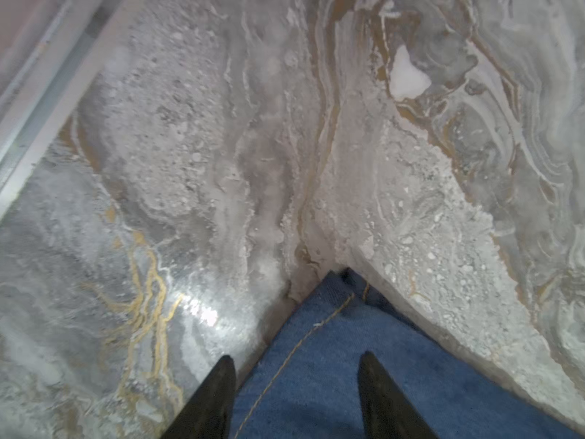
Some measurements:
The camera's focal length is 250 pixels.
From the viewpoint of this photo, the spot at (233,351) is 0.13 m away.
The camera is separated from the spot at (182,42) by 0.10 m.
From the viewpoint of this photo, the spot at (524,182) is 0.13 m away.
The picture puts the spot at (506,23) at a depth of 0.11 m.
